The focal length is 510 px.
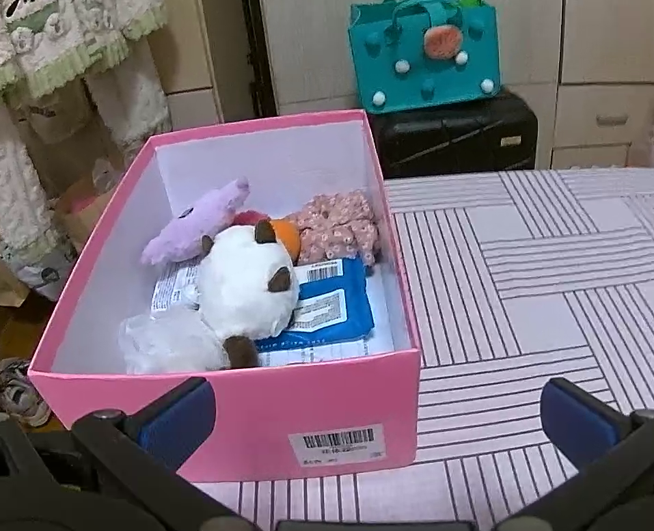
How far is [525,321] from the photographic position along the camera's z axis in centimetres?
37.4

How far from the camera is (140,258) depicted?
392 mm

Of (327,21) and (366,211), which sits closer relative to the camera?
(366,211)

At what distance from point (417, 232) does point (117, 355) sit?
0.955 ft

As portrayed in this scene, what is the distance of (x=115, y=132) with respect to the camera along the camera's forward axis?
119.1 cm

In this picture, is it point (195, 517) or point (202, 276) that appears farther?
point (202, 276)

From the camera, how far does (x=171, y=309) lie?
364 mm

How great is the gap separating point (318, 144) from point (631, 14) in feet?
3.539

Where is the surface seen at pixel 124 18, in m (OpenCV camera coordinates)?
(-0.454, -0.535, 0.959)

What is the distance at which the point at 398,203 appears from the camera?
1.705 feet

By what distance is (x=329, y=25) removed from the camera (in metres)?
1.052

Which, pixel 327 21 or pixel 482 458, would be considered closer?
pixel 482 458

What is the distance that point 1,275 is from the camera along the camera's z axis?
48.54 inches

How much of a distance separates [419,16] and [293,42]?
1.028ft

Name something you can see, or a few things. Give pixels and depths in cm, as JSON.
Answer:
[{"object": "white plush", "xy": [248, 290], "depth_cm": 33.5}, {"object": "striped table", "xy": [573, 279], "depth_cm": 40.3}, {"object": "purple plush", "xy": [193, 228], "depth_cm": 40.6}, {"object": "blue packet", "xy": [333, 314], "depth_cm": 37.4}, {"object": "pink box", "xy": [231, 423], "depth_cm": 25.0}, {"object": "teal tote", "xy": [426, 40], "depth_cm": 88.5}]

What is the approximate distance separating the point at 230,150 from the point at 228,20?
0.976 meters

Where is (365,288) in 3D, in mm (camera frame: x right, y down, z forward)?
(31, 18, 409)

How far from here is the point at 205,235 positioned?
1.338 feet
